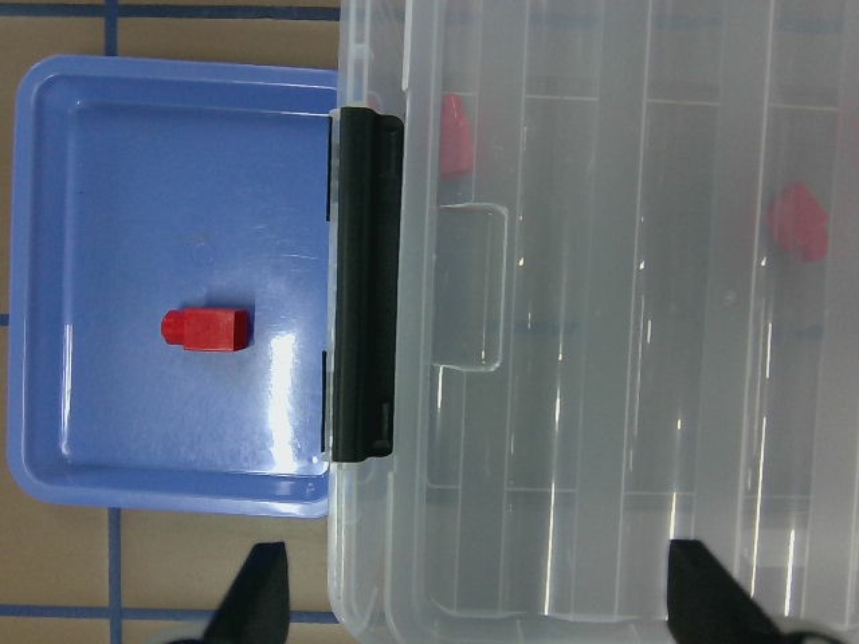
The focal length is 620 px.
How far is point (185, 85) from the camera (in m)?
0.456
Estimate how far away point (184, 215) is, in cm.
47.9
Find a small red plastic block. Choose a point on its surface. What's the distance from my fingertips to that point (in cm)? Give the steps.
Where the fingertips would meet: pixel (480, 547), depth ≈ 16.0 cm
Small red plastic block: pixel (201, 329), depth ≈ 45.7 cm
Ahead = object depth − fingertip depth = 45.7 − 16.0 = 29.7 cm
Right of the fingertips ≈ -18.4 cm
Down from the fingertips ≈ -5.3 cm
Straight-line distance = √(ahead² + right² + down²) = √(29.7² + (-18.4)² + (-5.3)²) = 35.3 cm
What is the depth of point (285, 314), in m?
0.484
